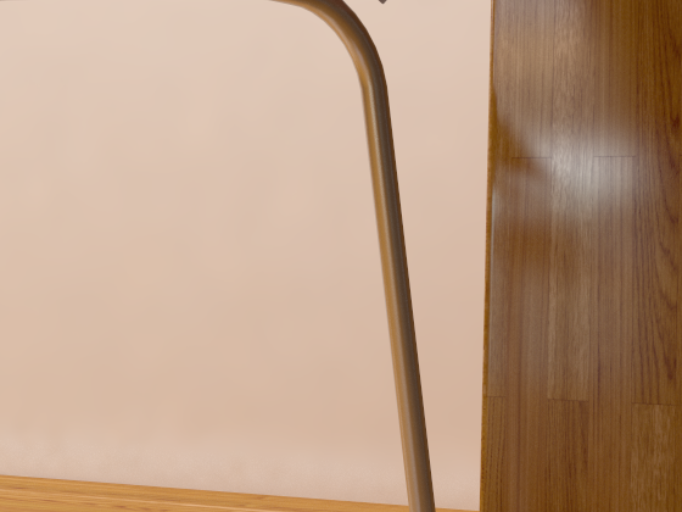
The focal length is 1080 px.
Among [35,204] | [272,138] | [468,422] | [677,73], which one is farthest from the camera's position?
[35,204]

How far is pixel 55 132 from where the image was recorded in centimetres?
141

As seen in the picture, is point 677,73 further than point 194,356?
No

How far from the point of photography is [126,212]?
1.37 meters

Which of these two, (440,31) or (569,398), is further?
(440,31)

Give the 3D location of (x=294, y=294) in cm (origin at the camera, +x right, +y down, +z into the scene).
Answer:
(-6, 5, 130)

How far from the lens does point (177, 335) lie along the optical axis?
52.8 inches

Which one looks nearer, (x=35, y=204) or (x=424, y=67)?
(x=424, y=67)

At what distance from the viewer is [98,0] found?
1404 mm

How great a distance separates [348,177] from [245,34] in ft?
0.74

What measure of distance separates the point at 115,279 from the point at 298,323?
25cm

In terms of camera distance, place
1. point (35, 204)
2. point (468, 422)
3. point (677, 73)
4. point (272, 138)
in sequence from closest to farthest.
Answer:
1. point (677, 73)
2. point (468, 422)
3. point (272, 138)
4. point (35, 204)

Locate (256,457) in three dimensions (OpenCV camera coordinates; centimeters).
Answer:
(-10, 24, 130)

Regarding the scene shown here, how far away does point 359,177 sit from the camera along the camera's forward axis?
4.21 ft

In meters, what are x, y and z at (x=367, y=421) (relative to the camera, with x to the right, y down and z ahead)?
(0.03, 0.19, 1.26)

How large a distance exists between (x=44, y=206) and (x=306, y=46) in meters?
0.40

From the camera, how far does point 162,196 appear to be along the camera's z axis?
1359 mm

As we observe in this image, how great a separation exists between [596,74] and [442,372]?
2.14 ft

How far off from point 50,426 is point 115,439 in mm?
93

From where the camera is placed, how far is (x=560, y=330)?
0.63 metres

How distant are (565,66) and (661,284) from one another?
5.5 inches

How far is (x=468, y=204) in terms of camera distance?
1.24 metres

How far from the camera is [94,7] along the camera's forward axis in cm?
140
